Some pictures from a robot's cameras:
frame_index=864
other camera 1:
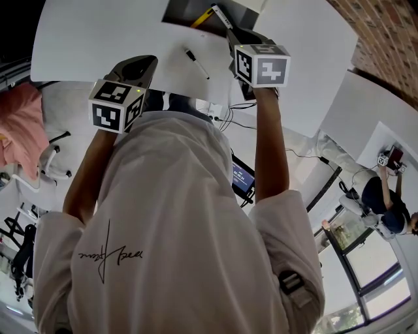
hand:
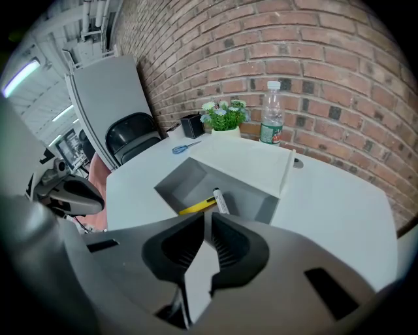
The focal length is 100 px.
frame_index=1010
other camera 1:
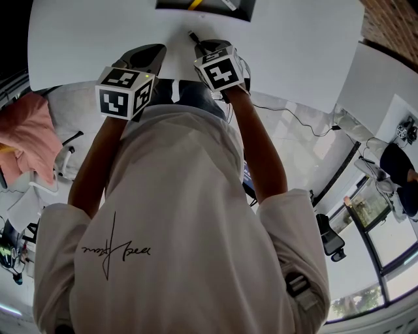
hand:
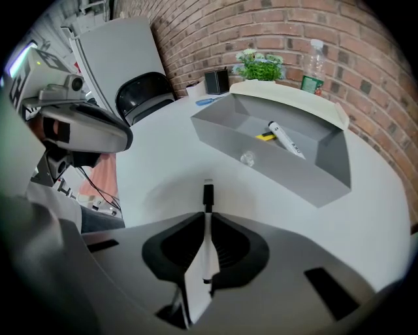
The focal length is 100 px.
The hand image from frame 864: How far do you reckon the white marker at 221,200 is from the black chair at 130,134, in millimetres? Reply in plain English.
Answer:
roughly 837 millimetres
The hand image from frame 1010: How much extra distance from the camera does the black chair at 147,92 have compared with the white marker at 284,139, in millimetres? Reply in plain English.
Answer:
Roughly 407 millimetres farther from the camera.
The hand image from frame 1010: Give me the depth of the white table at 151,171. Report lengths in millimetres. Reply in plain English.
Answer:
182 millimetres.
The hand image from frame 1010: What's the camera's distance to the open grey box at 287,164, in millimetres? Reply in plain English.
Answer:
It's about 90 millimetres away.
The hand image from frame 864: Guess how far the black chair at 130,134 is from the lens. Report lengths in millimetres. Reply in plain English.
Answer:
Somewhere near 627 millimetres.
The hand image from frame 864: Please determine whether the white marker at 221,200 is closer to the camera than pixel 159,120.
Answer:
Yes
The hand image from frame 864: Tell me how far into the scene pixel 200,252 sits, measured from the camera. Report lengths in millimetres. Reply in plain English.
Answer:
146 millimetres or so.
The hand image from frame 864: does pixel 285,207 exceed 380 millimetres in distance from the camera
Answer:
No
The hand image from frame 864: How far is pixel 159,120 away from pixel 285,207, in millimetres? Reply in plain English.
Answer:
Estimated: 1115 millimetres.
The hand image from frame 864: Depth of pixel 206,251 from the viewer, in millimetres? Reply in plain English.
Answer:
About 147 millimetres.
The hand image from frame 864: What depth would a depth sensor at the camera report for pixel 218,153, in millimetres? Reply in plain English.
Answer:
I'd say 246 millimetres.
